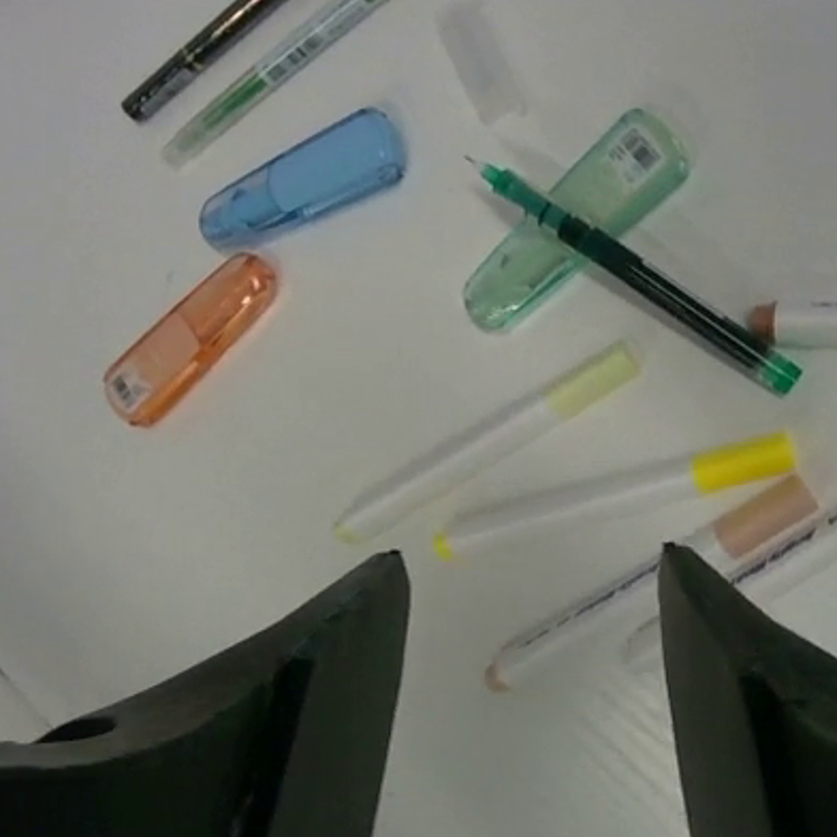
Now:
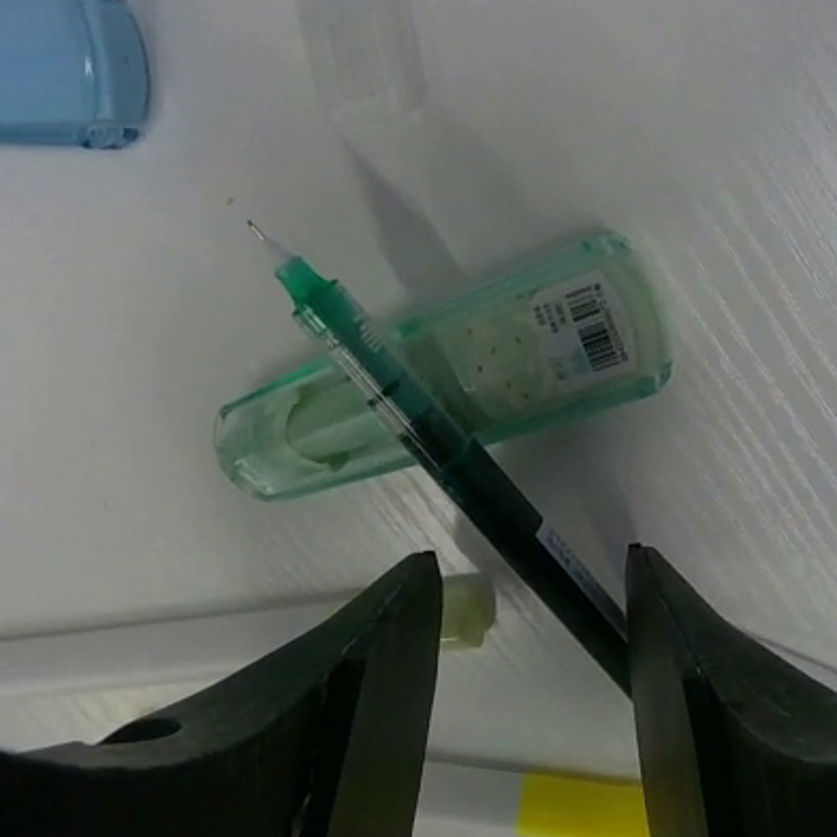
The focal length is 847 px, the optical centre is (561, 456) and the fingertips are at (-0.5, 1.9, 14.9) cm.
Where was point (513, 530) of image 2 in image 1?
[628, 261]
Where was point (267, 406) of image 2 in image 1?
[489, 269]
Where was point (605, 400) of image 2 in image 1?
[661, 189]
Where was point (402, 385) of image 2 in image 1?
[549, 208]
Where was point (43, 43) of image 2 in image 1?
[359, 143]
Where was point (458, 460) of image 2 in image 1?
[588, 235]
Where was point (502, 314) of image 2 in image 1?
[593, 164]
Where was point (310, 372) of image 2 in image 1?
[506, 240]
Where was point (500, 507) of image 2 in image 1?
[618, 252]
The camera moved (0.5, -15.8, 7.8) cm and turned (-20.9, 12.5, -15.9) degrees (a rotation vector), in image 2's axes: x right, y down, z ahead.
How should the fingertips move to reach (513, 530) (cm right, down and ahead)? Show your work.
Same point in image 1: (628, 261)
Lens distortion: small
Corrected for the turn = (628, 261) rotated by (20.9, -12.5, 15.9) degrees = (546, -104)
Shift in y = -104 - 530 = -634 px
Pixels from centre = -104 - 456 = -560 px
Depth = (focal length · move down - pixels from centre · move ahead) / shift = (847 · (-15.8) - (-560) · 7.8) / (-634) = (-13382.6 - (-4368)) / (-634) = -9014.6 / (-634) = 14.2 cm
Right of the camera = (x - centre x) · depth / focal length = (513 - 561) · 14.2 / 847 = -0.8 cm
Down from the camera = (y - centre y) · depth / focal length = (530 - 456) · 14.2 / 847 = 1.2 cm
Offset = (right, down, depth) - fingertips = (-0.8, 1.2, 14.2) - (-0.5, 1.9, 14.9) = (-0.3, -0.7, -0.7) cm
If I closed now, would that point be between the fingertips? yes
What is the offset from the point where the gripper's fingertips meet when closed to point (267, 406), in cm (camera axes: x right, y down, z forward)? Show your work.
Same point in image 1: (489, 269)
Lens distortion: small
Corrected for the turn = (489, 269) rotated by (20.9, -12.5, 15.9) degrees = (383, -161)
Shift in y = -161 - 406 = -567 px
Pixels from centre = -161 - 456 = -617 px
Depth = (focal length · move down - pixels from centre · move ahead) / shift = (847 · (-15.8) - (-617) · 7.8) / (-567) = (-13382.6 - (-4812.6)) / (-567) = -8570 / (-567) = 15.1 cm
Right of the camera = (x - centre x) · depth / focal length = (267 - 561) · 15.1 / 847 = -5.2 cm
Down from the camera = (y - centre y) · depth / focal length = (406 - 456) · 15.1 / 847 = -0.9 cm
Offset = (right, down, depth) - fingertips = (-5.2, -0.9, 15.1) - (-0.5, 1.9, 14.9) = (-4.7, -2.8, 0.2) cm
If I closed now, would that point be between the fingertips? no
